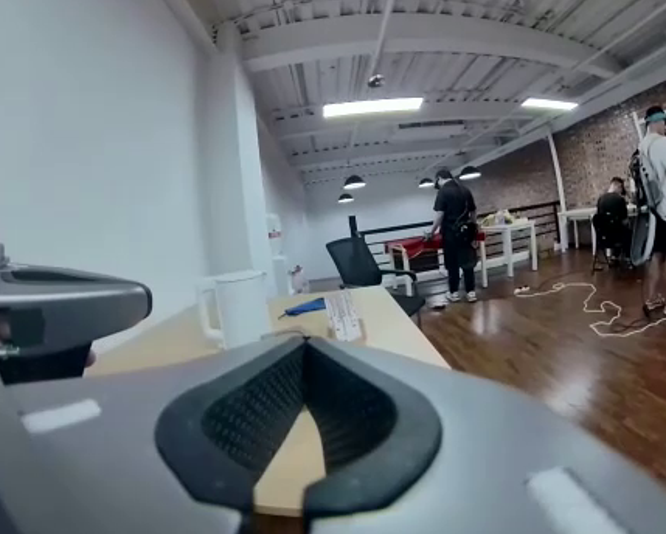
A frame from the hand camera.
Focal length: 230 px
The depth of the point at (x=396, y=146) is 4.5m.
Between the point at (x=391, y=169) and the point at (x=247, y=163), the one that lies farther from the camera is the point at (x=391, y=169).
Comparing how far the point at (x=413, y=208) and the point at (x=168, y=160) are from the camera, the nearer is the point at (x=168, y=160).
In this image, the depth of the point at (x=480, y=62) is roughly 2.2m.
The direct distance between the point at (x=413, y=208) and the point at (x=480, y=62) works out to 3.1m.
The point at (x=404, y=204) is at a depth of 4.9m.
